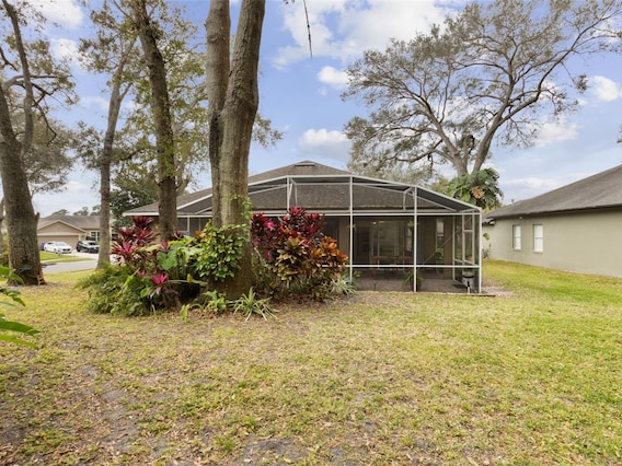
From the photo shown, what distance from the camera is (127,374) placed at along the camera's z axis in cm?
321

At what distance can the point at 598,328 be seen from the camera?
16.4 ft

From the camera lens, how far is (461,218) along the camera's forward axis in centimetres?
1155

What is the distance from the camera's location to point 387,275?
459 inches

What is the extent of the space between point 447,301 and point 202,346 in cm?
532

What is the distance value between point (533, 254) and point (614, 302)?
31.3 ft

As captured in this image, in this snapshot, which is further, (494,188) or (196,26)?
(494,188)

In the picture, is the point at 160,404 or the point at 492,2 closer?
the point at 160,404

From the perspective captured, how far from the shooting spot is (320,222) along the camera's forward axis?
272 inches

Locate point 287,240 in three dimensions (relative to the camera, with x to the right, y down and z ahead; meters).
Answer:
(-0.44, 0.13, 6.19)

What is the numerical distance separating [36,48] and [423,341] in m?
15.5

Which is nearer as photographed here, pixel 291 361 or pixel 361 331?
pixel 291 361

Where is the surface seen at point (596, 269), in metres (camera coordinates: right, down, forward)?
(10.59, 1.36, 12.40)

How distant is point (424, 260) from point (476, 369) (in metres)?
9.21

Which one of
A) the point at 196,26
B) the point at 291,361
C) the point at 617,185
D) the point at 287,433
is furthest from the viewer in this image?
the point at 617,185

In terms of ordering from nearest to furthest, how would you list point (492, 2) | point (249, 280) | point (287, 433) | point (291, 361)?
1. point (287, 433)
2. point (291, 361)
3. point (249, 280)
4. point (492, 2)

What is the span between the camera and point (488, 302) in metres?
7.16

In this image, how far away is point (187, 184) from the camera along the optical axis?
57.0 ft

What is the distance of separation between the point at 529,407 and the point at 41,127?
23712mm

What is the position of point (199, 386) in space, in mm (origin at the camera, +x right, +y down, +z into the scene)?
(-995, 1376, 3008)

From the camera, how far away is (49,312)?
5.47m

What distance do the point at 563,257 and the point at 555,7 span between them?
11837mm

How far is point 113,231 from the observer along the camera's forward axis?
6842 millimetres
